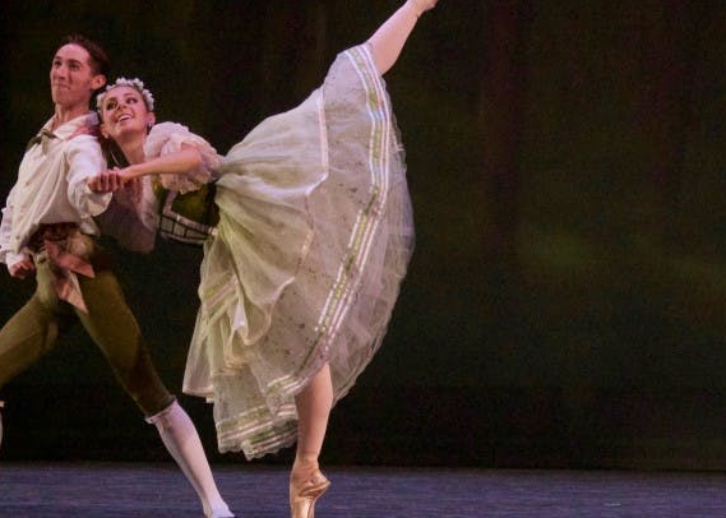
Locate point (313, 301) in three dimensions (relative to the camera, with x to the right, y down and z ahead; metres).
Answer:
(-0.12, 0.11, 9.26)

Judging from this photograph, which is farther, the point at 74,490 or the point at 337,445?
the point at 337,445

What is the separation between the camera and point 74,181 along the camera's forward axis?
9.19 m

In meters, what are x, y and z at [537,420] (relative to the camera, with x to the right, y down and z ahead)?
(0.69, 0.64, 14.78)

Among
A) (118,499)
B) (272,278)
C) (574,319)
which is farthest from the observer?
(574,319)

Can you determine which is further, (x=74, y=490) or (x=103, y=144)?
(x=74, y=490)

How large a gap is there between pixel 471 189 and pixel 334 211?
5.32 m

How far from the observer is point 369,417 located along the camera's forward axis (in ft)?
49.9

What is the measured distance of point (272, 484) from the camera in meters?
13.8

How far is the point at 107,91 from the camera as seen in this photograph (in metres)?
9.68

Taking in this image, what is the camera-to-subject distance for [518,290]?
1458cm

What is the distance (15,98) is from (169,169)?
6.77 meters

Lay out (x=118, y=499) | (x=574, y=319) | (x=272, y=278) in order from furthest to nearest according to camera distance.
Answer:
(x=574, y=319) > (x=118, y=499) > (x=272, y=278)

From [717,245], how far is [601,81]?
2.63 feet

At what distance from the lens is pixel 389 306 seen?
9.57m

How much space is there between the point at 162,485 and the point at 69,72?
152 inches

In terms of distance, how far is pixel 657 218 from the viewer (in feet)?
46.9

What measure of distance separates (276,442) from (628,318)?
505 centimetres

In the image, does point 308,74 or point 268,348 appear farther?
point 308,74

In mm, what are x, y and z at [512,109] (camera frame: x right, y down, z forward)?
(582, -585, 14560)

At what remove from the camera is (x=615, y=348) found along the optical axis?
47.3ft

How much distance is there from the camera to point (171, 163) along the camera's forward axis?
29.8ft

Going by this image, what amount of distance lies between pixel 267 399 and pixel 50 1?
663 cm
